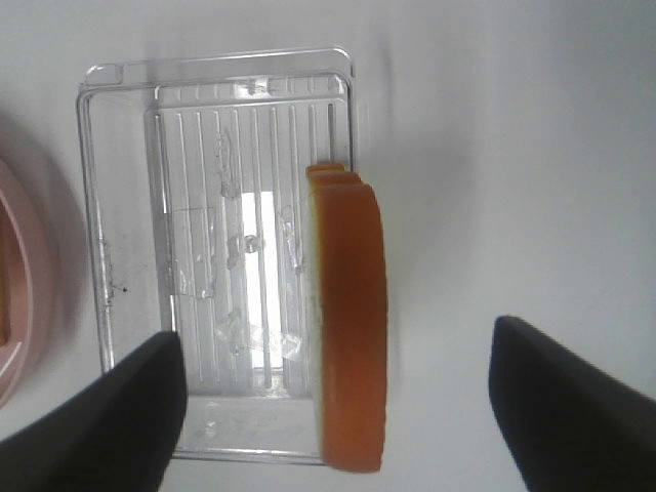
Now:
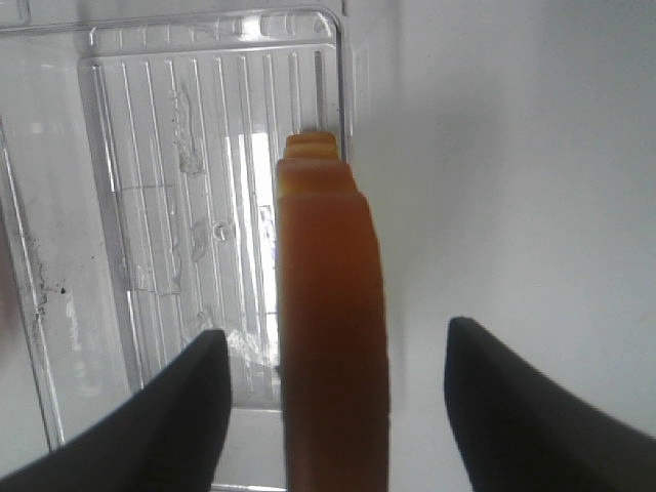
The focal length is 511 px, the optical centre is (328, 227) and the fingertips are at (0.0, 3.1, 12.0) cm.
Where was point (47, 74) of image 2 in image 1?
[120, 120]
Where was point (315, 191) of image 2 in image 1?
[334, 184]
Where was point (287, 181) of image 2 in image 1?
[313, 182]
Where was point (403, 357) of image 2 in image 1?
[399, 351]
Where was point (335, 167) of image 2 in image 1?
[347, 174]
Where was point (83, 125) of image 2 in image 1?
[145, 161]
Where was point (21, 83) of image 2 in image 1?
[99, 127]
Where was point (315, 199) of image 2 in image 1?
[335, 187]
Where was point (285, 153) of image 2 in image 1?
[306, 176]
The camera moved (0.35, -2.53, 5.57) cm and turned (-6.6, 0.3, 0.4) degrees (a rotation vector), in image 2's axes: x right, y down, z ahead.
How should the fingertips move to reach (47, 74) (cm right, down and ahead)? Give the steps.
Same point in image 1: (120, 120)
Lens distortion: small
Without the rotation = (120, 120) rotated by (6.6, -0.3, -0.4) degrees = (109, 58)
Disparity in x = 109 - 47 = 62 px
Pixels from centre = 109 - 328 = -219 px
Depth = (focal length × move right - pixels from centre × move ahead) / disparity = (511 × 0.35 - (-219) × 5.57) / 62 = (178.85 - (-1219.83)) / 62 = 1398.68 / 62 = 22.6 cm
Right of the camera = (x - centre x) × depth / focal length = (47 - 328) × 22.6 / 511 = -12.4 cm
Down from the camera = (y - centre y) × depth / focal length = (74 - 227) × 22.6 / 511 = -6.8 cm
From the fingertips = (right, down, depth) - fingertips = (-12.4, -6.8, 22.6) - (0.0, 3.1, 12.0) = (-12.4, -9.9, 10.6) cm
Is that point where the fingertips would close? no
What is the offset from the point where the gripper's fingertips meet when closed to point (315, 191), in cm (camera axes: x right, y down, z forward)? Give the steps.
Same point in image 1: (334, 184)
Lens distortion: small
Without the rotation = (334, 184) rotated by (6.6, -0.3, -0.4) degrees = (331, 124)
Disparity in y = 124 - 191 = -67 px
Pixels from centre = 124 - 227 = -103 px
Depth = (focal length × move down - pixels from centre × move ahead) / disparity = (511 × (-2.53) - (-103) × 5.57) / (-67) = (-1292.83 - (-573.71)) / (-67) = -719.12 / (-67) = 10.7 cm
Right of the camera = (x - centre x) × depth / focal length = (315 - 328) × 10.7 / 511 = -0.3 cm
Down from the camera = (y - centre y) × depth / focal length = (191 - 227) × 10.7 / 511 = -0.8 cm
From the fingertips = (right, down, depth) - fingertips = (-0.3, -0.8, 10.7) - (0.0, 3.1, 12.0) = (-0.3, -3.9, -1.3) cm
Is that point where the fingertips would close? no
